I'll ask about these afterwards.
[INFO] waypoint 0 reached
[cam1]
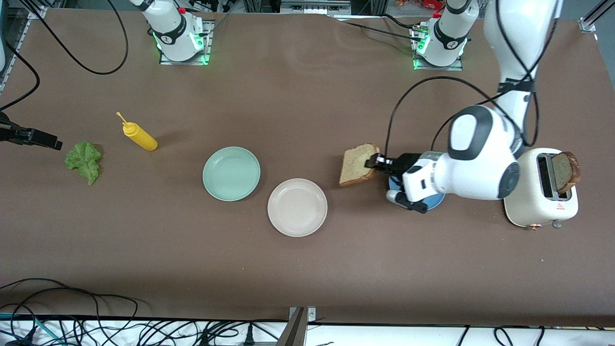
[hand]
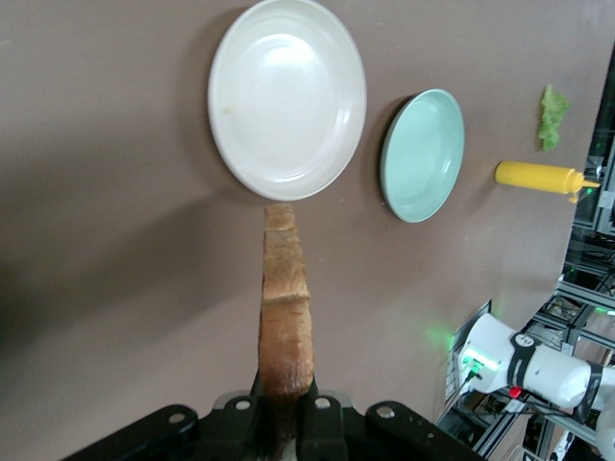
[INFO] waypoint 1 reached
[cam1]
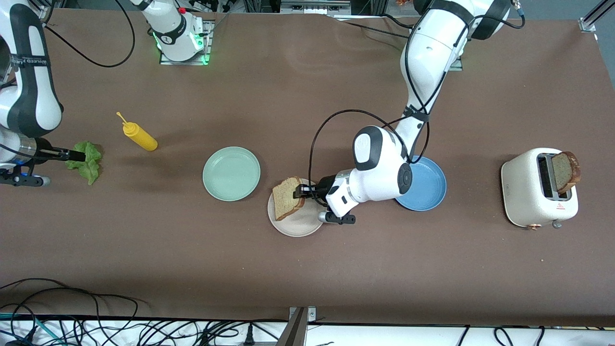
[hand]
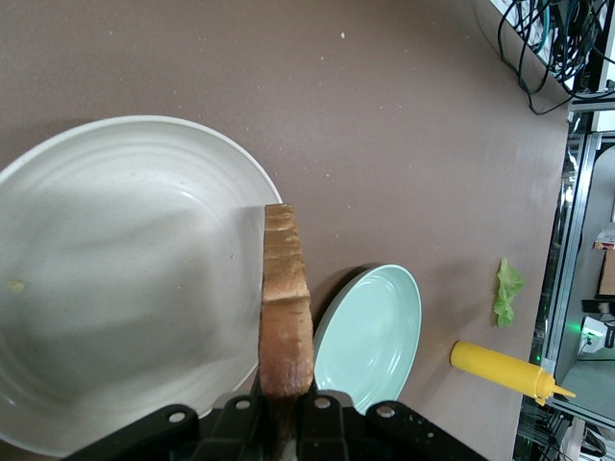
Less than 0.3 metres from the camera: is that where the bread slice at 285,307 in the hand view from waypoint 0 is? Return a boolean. true
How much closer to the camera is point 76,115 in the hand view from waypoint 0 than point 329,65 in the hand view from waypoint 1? 0.044 metres
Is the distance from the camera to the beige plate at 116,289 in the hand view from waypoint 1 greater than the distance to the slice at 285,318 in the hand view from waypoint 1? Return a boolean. true
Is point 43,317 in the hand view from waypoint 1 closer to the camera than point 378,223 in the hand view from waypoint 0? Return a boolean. true
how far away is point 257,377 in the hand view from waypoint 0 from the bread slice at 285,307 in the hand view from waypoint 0 0.028 metres
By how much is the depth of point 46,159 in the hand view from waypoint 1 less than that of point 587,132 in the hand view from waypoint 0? 0.987 metres
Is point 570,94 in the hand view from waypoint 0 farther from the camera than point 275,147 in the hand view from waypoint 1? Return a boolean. true
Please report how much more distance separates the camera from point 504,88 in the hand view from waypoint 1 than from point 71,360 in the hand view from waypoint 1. 0.441 metres
